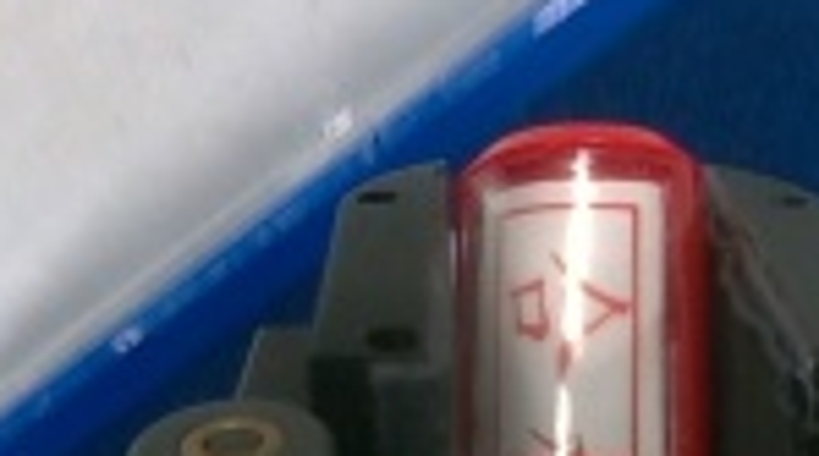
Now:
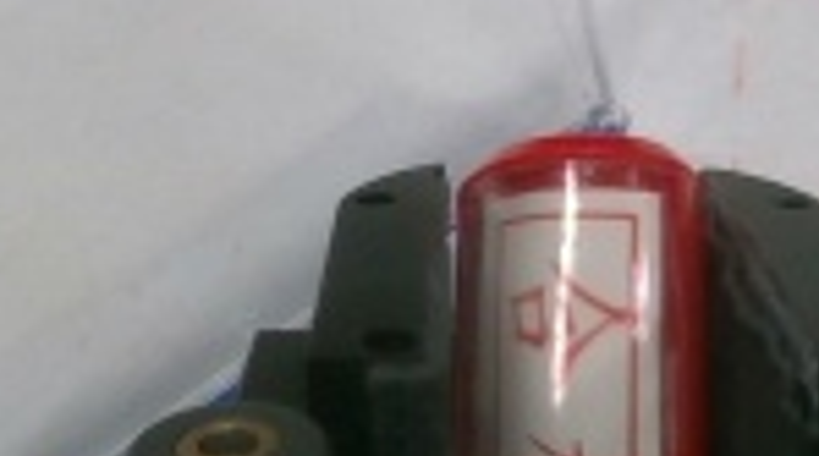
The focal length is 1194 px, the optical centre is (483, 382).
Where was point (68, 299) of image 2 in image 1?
[100, 69]
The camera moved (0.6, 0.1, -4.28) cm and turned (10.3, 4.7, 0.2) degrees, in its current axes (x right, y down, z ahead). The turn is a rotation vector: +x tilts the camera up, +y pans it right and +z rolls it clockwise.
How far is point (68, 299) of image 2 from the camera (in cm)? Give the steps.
Match in image 1: (100, 69)
Lens distortion: small
Without the rotation = (100, 69) rotated by (-10.3, -4.7, -0.2) degrees = (1, 286)
Disparity in x = 1 - 68 = -67 px
Pixels from centre = 1 - 483 = -482 px
Depth = (focal length · move right - pixels from centre · move ahead) / disparity = (1194 · 0.6 - (-482) · (-4.28)) / (-67) = (716.4 - 2062.96) / (-67) = -1346.56 / (-67) = 20.1 cm
